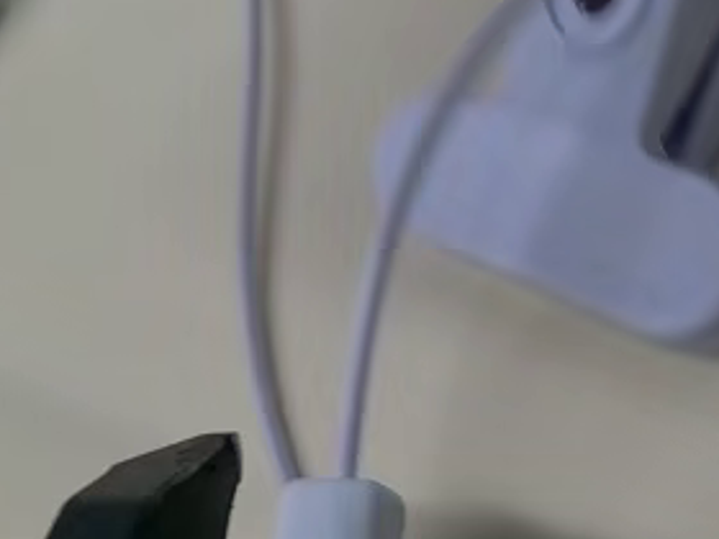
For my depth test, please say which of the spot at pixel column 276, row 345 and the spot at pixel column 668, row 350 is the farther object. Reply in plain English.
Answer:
The spot at pixel column 276, row 345, it's more distant.
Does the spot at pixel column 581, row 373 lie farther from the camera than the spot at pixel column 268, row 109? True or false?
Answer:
false
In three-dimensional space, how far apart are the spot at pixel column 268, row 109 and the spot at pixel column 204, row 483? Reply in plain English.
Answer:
Around 0.170 m.
